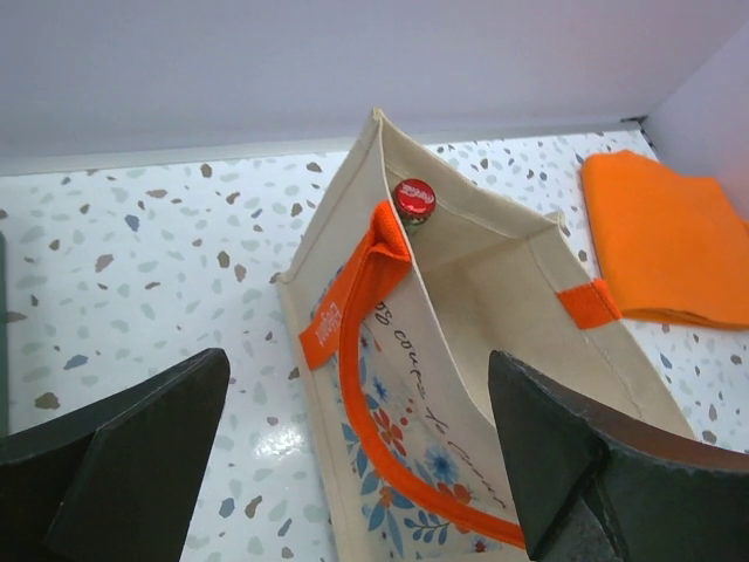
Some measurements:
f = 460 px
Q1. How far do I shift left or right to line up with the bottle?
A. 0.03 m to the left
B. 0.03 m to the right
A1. B

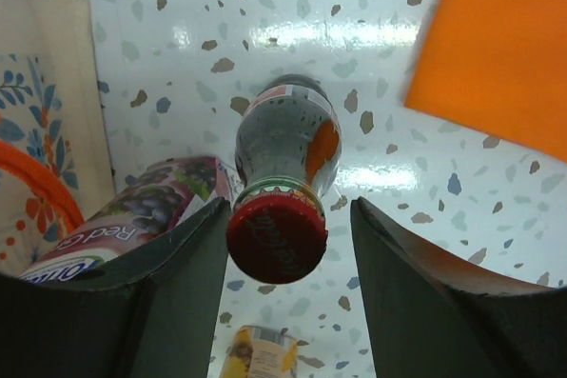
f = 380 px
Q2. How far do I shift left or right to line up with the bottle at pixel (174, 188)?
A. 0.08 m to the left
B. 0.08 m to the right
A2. A

